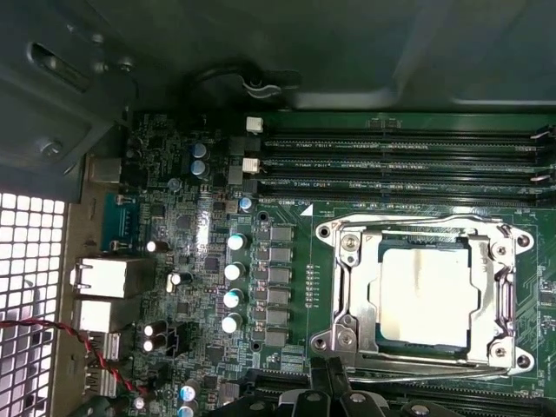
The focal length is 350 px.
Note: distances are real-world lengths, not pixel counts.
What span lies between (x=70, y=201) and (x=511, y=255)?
204 millimetres

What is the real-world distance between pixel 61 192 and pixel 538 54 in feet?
0.64

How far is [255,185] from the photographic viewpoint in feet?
0.56

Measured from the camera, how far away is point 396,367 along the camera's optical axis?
16.2 cm

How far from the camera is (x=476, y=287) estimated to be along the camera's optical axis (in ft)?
0.52

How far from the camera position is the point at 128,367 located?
0.575 ft

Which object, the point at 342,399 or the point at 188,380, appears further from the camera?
the point at 188,380

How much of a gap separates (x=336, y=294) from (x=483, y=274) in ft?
0.22

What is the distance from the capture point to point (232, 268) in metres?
0.17

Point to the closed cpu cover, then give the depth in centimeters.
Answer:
[347, 294], 16.6 centimeters

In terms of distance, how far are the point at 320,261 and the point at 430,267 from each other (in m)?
0.05

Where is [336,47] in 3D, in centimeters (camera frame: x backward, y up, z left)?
(-12.6, 6.1, -2.1)

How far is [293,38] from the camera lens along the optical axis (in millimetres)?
122

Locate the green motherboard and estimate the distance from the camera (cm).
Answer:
(217,287), 17.5 cm

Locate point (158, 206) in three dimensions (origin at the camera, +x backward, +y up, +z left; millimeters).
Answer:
(-179, 4, 63)

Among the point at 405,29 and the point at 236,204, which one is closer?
the point at 405,29

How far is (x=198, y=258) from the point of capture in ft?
0.58

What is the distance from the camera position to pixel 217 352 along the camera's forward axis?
0.572 ft
